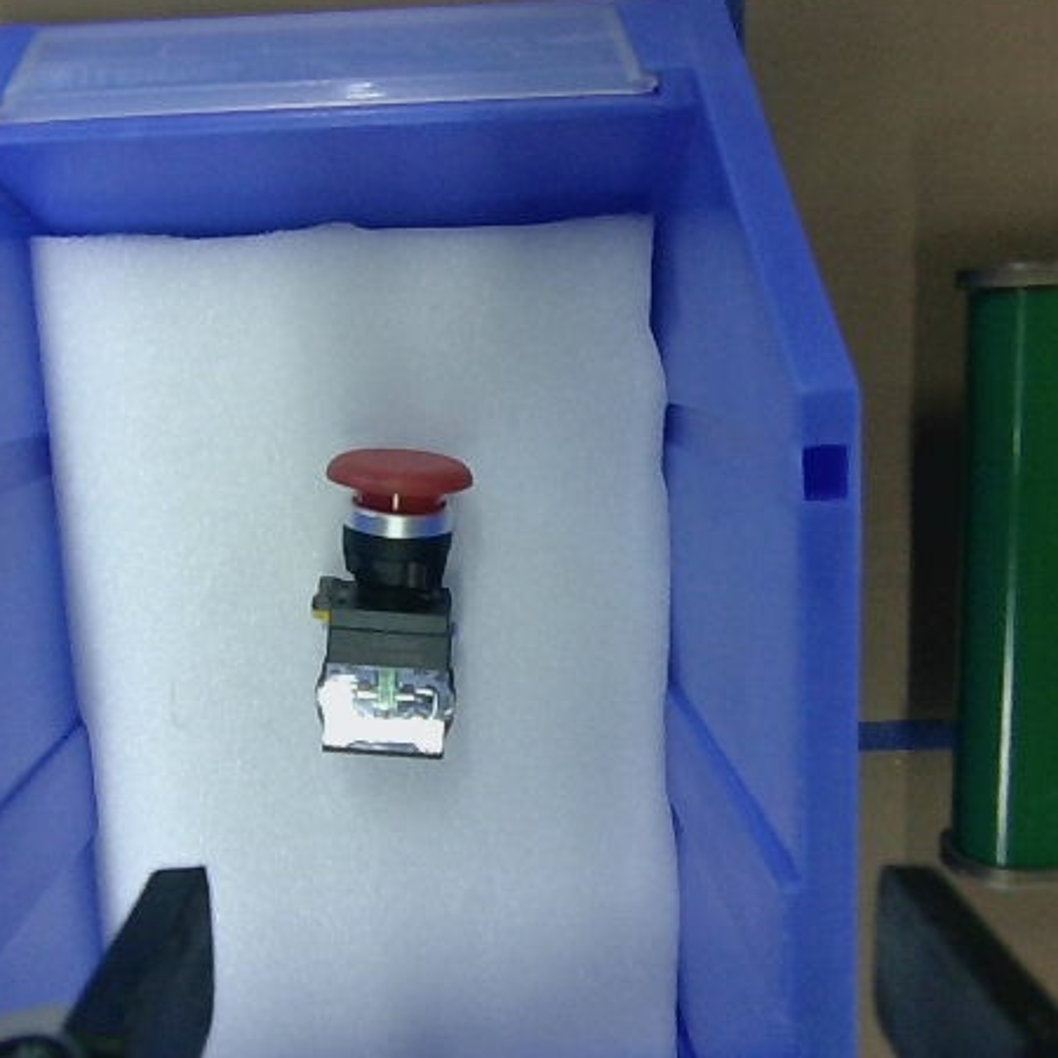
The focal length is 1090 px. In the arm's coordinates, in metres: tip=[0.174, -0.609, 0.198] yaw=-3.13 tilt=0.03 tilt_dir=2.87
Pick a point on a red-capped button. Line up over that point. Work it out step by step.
Red-capped button: at (391, 610)
Where the gripper would land: (501, 632)
Error right in the picture: about -0.030 m
Error up in the picture: about 0.013 m
Picture right, in the arm's axes = (cos(yaw), sin(yaw)) = (cos(-3.13), sin(-3.13)) = (-1.000, -0.012)
Picture up, in the arm's axes = (-sin(yaw), cos(yaw)) = (0.012, -1.000)
Move = error right * picture right + error up * picture up = -0.030 * (-1.000, -0.012) + 0.013 * (0.012, -1.000) = (0.030, -0.013) m
Goal = tip + move = (0.174, -0.609) + (0.030, -0.013) = (0.204, -0.622) m
Length of the move = sqrt(0.030^2 + (-0.013)^2) = 0.033 m
Lined up already (within 0.02 m)? 0.033 >= 0.02, so no
